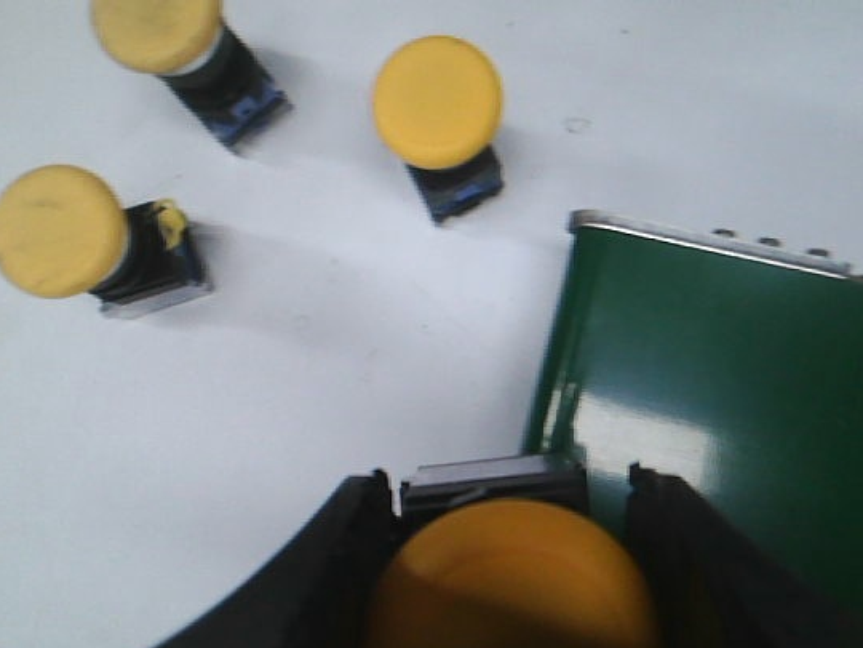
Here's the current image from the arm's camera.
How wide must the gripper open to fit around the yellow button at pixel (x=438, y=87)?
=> 37 mm
